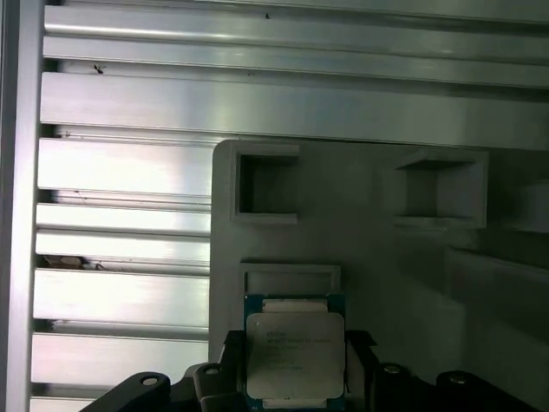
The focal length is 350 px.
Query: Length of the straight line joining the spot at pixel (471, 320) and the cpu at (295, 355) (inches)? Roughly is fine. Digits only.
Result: 5
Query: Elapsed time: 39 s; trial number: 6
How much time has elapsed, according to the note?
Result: 39 s
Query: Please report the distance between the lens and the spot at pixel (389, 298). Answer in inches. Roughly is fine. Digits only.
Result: 8
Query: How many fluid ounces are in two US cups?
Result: 16 fluid ounces
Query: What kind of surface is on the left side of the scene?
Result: Slotted silver metal
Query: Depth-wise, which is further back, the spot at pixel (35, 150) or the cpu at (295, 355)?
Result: spot at pixel (35, 150)
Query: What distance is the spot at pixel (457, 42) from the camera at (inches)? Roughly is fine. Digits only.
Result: 8
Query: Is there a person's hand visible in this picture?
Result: No, there is no person's hand in view.
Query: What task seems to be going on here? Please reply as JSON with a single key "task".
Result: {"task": "handling a computer processor with a gripper over a grey fixture"}
